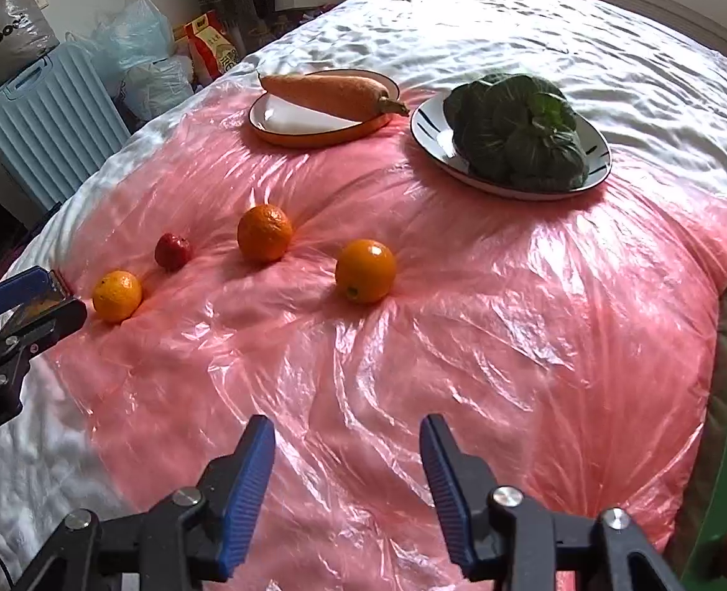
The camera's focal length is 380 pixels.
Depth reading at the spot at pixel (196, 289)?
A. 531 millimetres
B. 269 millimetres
B

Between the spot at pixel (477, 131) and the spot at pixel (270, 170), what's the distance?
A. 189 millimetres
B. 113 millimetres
A

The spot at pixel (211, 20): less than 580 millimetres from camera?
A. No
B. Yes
A

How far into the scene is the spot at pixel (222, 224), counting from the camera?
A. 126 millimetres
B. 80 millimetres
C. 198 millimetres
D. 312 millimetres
D

